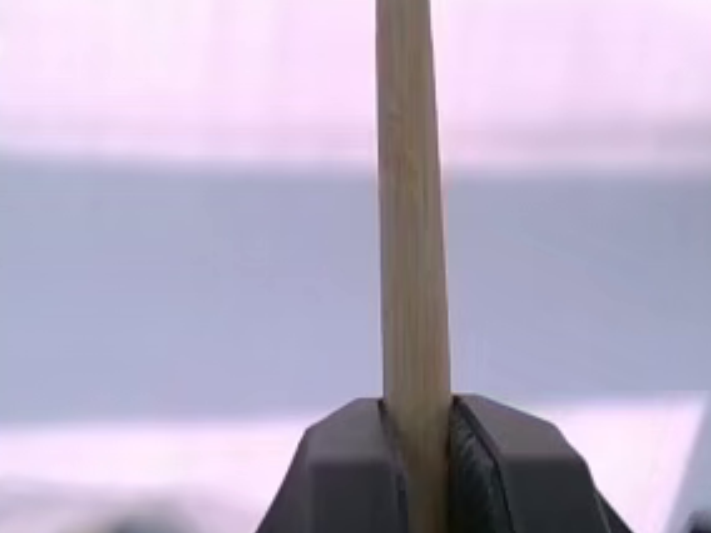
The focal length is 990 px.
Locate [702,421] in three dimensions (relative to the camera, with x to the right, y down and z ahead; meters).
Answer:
(0.278, 0.125, 0.795)

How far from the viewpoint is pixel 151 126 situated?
25.54 inches

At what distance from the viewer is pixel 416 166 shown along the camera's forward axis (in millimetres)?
103

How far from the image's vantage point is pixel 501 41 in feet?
2.274

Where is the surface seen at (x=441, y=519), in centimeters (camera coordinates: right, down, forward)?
(0.8, 2.3, 9.0)

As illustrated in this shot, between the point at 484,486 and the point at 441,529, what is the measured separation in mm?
16

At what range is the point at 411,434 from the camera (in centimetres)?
9.3

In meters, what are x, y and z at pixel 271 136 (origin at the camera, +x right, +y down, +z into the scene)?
(-0.056, -0.085, 0.665)

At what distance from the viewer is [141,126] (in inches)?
25.50

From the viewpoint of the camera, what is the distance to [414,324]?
98mm

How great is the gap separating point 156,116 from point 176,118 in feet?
0.042

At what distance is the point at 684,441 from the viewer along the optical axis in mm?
797

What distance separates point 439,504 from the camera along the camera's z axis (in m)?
0.091

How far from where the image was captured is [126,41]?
63.2cm
